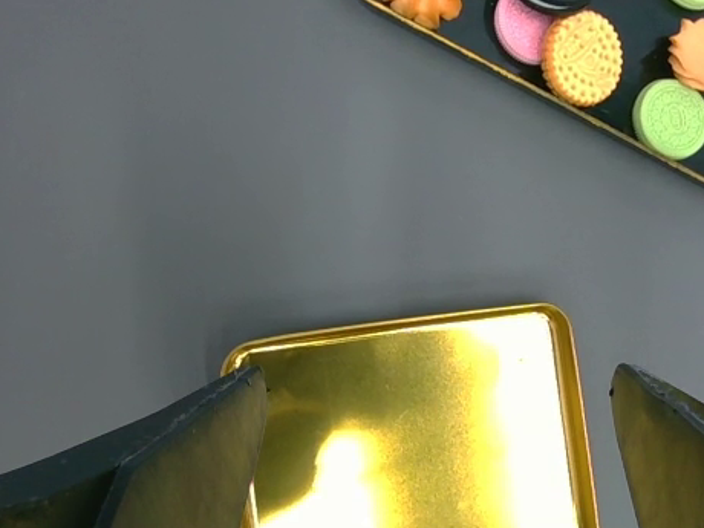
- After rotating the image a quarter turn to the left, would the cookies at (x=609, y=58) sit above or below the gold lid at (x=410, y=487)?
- above
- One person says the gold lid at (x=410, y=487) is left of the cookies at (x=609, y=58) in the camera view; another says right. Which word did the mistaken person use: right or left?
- right
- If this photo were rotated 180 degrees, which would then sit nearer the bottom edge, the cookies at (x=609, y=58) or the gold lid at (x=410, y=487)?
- the cookies
